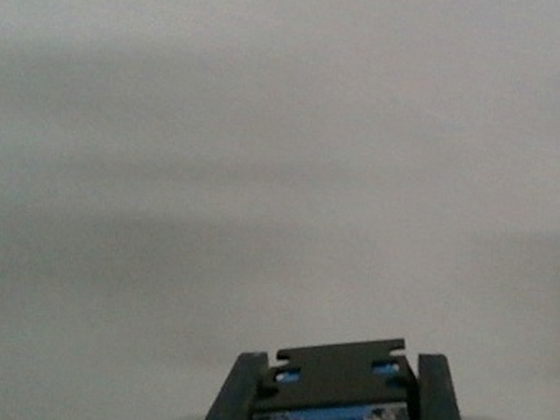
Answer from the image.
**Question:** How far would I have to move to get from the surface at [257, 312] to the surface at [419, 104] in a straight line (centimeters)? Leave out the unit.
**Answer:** 14.3

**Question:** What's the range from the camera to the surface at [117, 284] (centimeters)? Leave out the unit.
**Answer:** 35.7

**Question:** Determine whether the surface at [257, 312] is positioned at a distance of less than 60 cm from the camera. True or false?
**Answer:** true

